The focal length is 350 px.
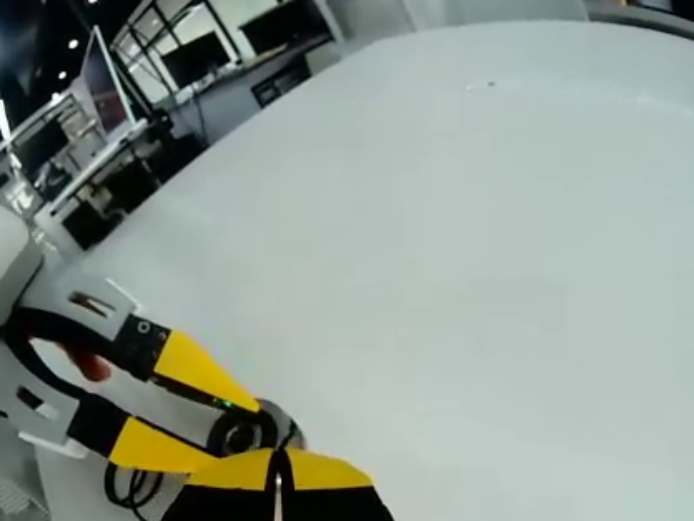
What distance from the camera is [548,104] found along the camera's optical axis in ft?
0.98

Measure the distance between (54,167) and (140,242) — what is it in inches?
140.21

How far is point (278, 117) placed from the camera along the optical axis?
58.9cm

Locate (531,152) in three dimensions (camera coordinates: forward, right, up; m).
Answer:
(0.246, 0.151, 0.086)

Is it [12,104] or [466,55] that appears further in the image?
[12,104]

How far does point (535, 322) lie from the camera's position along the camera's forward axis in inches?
5.80

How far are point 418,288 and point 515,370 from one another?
71mm

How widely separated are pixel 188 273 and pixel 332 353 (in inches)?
6.92

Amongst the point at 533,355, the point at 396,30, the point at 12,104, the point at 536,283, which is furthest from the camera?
the point at 12,104

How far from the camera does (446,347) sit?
0.15m

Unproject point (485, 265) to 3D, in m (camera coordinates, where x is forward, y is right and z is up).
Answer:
(0.183, 0.076, -0.002)

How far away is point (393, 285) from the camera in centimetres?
19.6

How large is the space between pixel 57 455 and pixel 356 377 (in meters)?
0.23

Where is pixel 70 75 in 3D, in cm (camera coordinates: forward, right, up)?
(331.8, -370.4, 275.2)

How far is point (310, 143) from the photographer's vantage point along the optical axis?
415 millimetres

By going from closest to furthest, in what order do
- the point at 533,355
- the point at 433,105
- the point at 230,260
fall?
the point at 533,355 → the point at 230,260 → the point at 433,105

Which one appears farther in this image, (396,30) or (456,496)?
(396,30)

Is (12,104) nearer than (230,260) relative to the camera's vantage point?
No

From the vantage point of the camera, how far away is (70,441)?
9.6 centimetres

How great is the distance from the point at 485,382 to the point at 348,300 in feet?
0.30

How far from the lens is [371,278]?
20.6 cm

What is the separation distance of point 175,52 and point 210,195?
2.38 m

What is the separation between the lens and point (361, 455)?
12.9 cm
